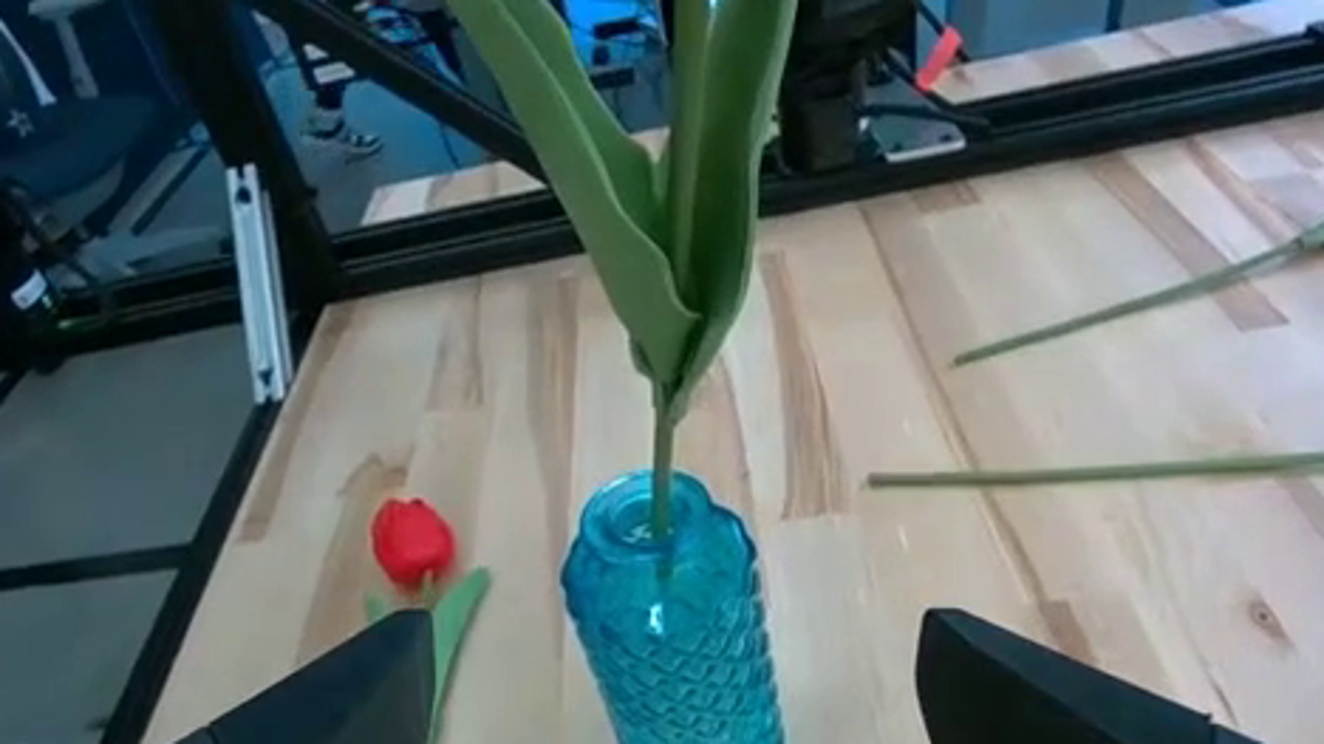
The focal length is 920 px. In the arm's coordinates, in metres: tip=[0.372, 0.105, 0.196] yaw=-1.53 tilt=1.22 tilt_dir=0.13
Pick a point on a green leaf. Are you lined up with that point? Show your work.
Green leaf: at (601, 179)
Spot straight below the gripper: below the image
Error right in the image ≈ -0.003 m
Error up in the image ≈ 0.053 m
Image right, in the arm's axes = (cos(yaw), sin(yaw)) = (cos(-1.53), sin(-1.53)) = (0.041, -0.999)
Image up, in the arm's axes = (-sin(yaw), cos(yaw)) = (0.999, 0.041)
Move = error right × image right + error up × image up = -0.003 × (0.041, -0.999) + 0.053 × (0.999, 0.041) = (0.053, 0.005) m
Target = tip + move = (0.372, 0.105) + (0.053, 0.005) = (0.425, 0.110) m
Distance to move = √(0.053² + 0.005²) = 0.053 m
Lined up (within 0.02 m)? 0.053 ≥ 0.02, so no
